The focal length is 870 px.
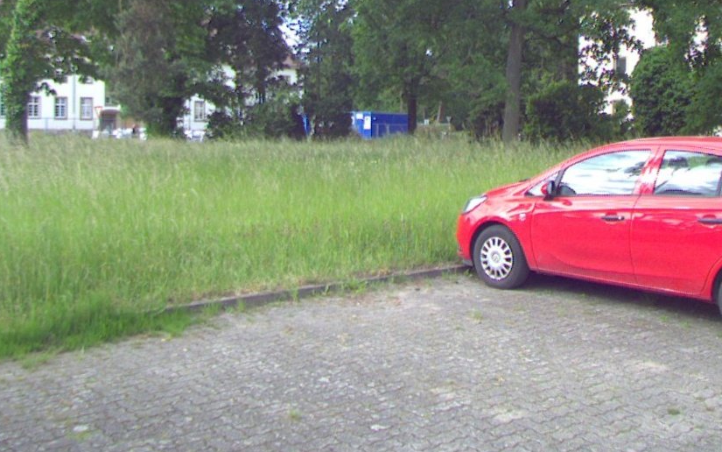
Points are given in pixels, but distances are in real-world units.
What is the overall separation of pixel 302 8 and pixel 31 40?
28589 millimetres

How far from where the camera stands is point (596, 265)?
765 centimetres

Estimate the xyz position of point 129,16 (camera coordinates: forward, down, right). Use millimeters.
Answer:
(21878, -5171, -5923)

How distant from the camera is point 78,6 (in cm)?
2545

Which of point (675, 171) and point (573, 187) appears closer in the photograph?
point (675, 171)

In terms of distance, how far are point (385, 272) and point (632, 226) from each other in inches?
93.8

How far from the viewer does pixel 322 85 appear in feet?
173

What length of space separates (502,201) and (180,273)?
3.09 meters

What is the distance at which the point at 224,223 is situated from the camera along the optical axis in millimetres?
8989

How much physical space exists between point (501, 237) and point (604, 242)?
117 cm

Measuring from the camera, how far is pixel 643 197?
723 cm

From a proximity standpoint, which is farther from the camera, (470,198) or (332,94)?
(332,94)

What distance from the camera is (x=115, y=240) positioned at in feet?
24.1

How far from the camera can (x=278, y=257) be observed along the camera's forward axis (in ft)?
27.3

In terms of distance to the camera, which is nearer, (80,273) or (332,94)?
(80,273)

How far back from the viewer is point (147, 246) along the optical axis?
789cm

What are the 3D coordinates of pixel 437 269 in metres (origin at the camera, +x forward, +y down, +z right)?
(8.88, 0.42, 0.77)

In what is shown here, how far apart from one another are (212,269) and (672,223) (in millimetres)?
3859

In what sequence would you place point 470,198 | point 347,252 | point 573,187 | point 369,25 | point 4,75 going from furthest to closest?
1. point 369,25
2. point 4,75
3. point 470,198
4. point 347,252
5. point 573,187

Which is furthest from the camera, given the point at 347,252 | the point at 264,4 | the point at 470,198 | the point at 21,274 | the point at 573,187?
the point at 264,4

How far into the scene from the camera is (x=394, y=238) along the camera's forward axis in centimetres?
911

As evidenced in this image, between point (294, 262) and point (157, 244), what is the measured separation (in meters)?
1.36

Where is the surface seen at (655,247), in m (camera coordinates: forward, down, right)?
(7.15, 0.16, 2.40)
